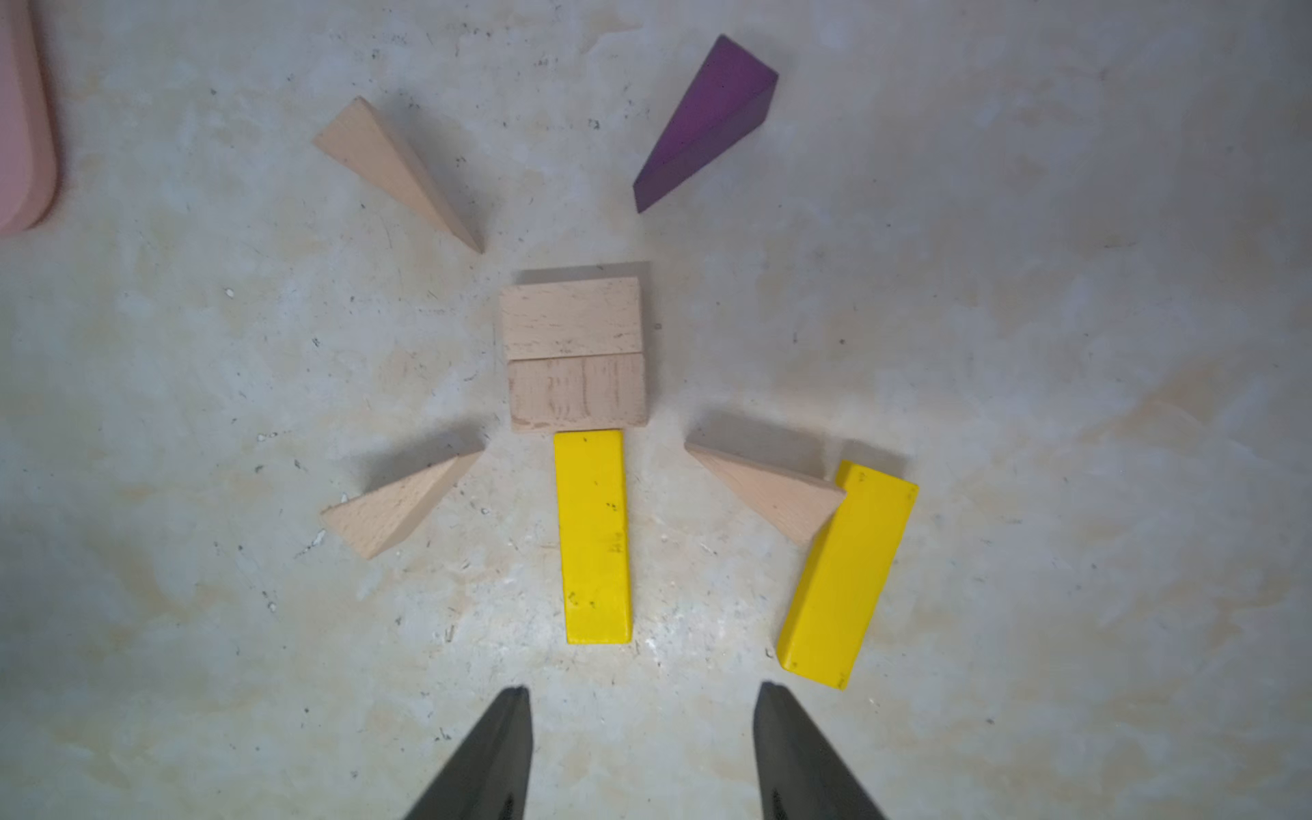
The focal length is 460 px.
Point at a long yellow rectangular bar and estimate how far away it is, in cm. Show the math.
Position in the image: (596, 536)
Edge pixels: (588, 431), (600, 643)
Span in pixels = √((600 - 588)² + (643 - 431)²) = 212 px
True span ≈ 8.9 cm
Depth = focal length · true span / span in pixels = 460 · 8.9 / 212 = 19.3 cm
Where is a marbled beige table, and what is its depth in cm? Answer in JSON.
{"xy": [214, 675], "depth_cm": 23.5}
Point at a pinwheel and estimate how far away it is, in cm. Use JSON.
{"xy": [577, 397], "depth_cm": 19.6}
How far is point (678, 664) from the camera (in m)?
0.22
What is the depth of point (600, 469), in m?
0.20
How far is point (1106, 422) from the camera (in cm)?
19.7
